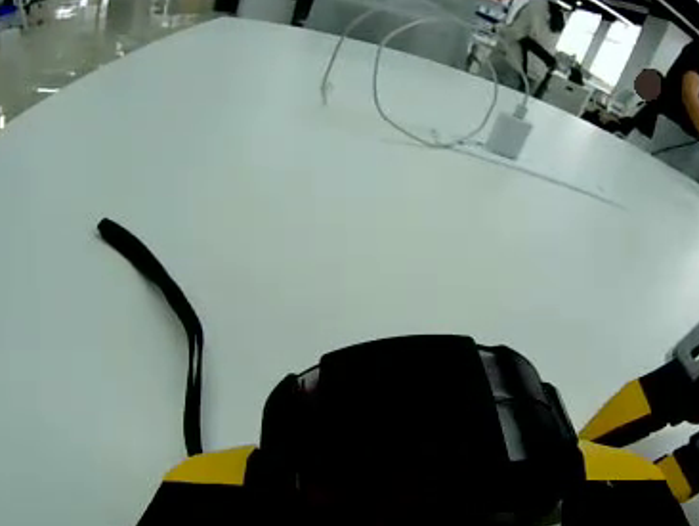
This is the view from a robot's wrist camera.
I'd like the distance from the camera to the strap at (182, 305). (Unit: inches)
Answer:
Its depth is about 7.0 in.
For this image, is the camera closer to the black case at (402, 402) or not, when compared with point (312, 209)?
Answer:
Yes.
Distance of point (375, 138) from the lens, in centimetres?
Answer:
Estimated at 41.1 cm.
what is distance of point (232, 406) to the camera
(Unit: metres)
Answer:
It's about 0.157 m away.
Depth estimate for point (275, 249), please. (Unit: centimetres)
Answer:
Roughly 23.9 cm from the viewpoint.
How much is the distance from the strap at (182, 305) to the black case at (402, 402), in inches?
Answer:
I'd say 5.2 in.
